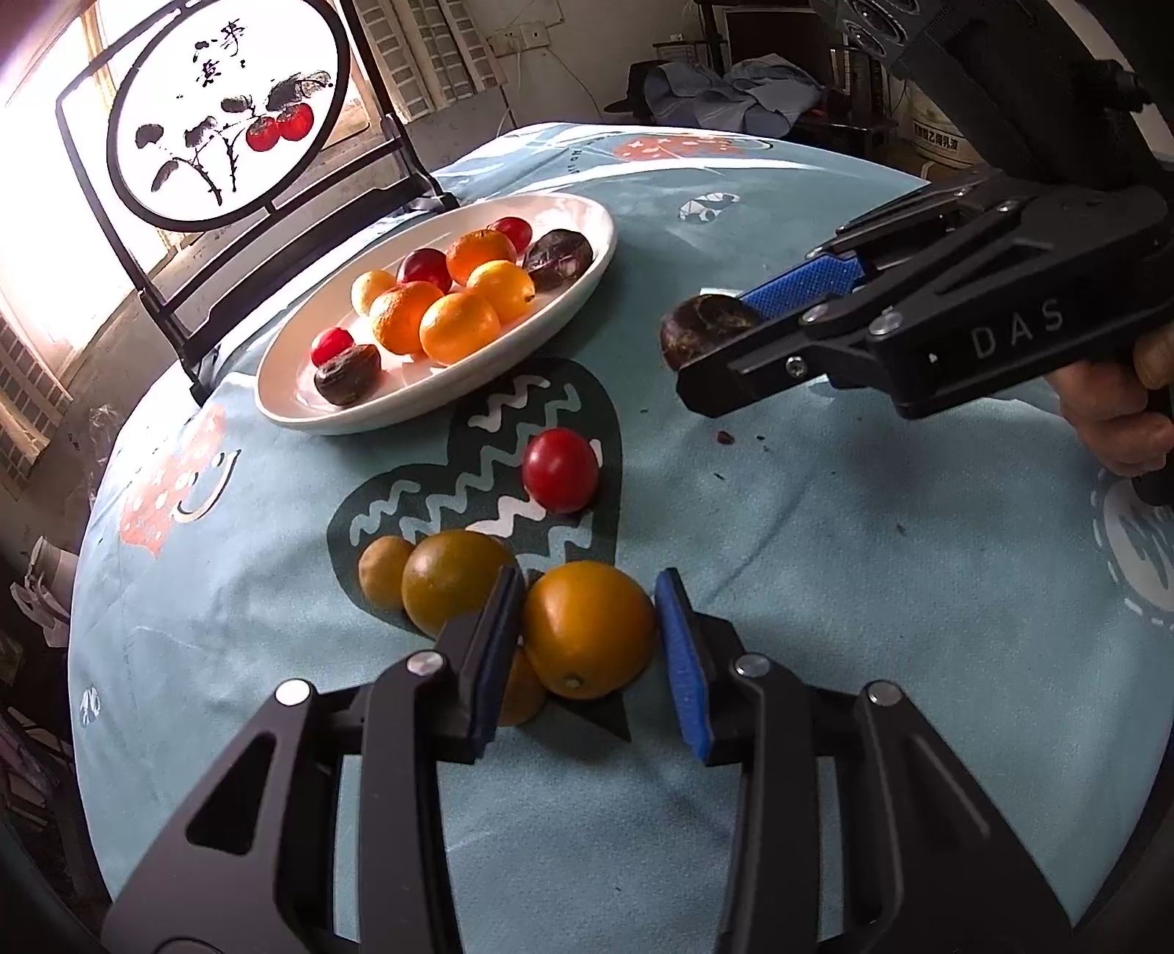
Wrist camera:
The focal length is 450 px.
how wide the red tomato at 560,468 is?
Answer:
2.7cm.
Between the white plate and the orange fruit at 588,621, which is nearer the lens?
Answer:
The orange fruit.
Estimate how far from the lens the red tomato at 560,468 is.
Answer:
15.3cm.
